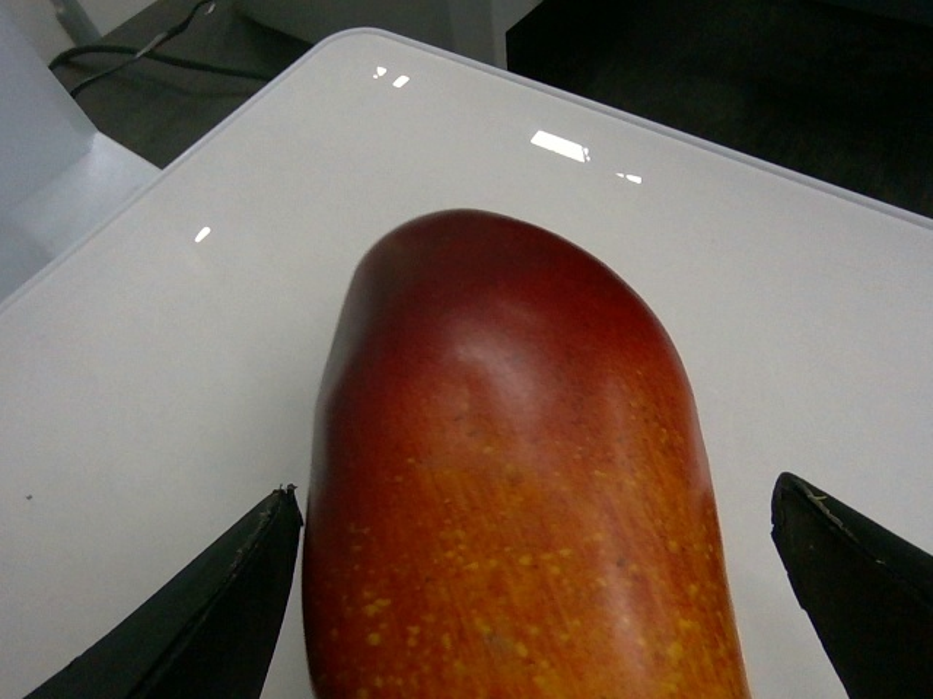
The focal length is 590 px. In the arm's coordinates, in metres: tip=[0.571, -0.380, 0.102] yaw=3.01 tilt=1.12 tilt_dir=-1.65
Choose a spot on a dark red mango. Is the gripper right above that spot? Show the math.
Dark red mango: at (509, 481)
Going straight down, the gripper lands at: (532, 493)
Offset right in the image ≈ -0.002 m
Offset up in the image ≈ -0.010 m (measured in the arm's xy plane; from this camera angle, the point appears above the landing spot)
Image right, in the arm's axes = (cos(yaw), sin(yaw)) = (cos(3.01), sin(3.01)) = (-0.991, 0.131)
Image up, in the arm's axes = (-sin(yaw), cos(yaw)) = (-0.131, -0.991)
Move = offset right × image right + offset up × image up = -0.002 × (-0.991, 0.131) + (-0.010) × (-0.131, -0.991) = (0.003, 0.010) m
Target = tip + move = (0.571, -0.380) + (0.003, 0.010) = (0.574, -0.370) m
Length of the move = √(0.003² + 0.010²) = 0.010 m
Lined up (within 0.02 m)? 0.010 < 0.02, so yes
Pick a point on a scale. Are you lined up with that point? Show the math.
Scale: at (175, 363)
Going straight down, the gripper lands at: (532, 493)
Offset right in the image ≈ -0.105 m
Offset up in the image ≈ 0.061 m
Image right, in the arm's axes = (cos(yaw), sin(yaw)) = (cos(3.01), sin(3.01)) = (-0.991, 0.131)
Image up, in the arm's axes = (-sin(yaw), cos(yaw)) = (-0.131, -0.991)
Move = offset right × image right + offset up × image up = -0.105 × (-0.991, 0.131) + 0.061 × (-0.131, -0.991) = (0.096, -0.074) m
Target = tip + move = (0.571, -0.380) + (0.096, -0.074) = (0.667, -0.454) m
Length of the move = √(0.096² + (-0.074)²) = 0.121 m
Lined up (within 0.02 m)? 0.121 ≥ 0.02, so no
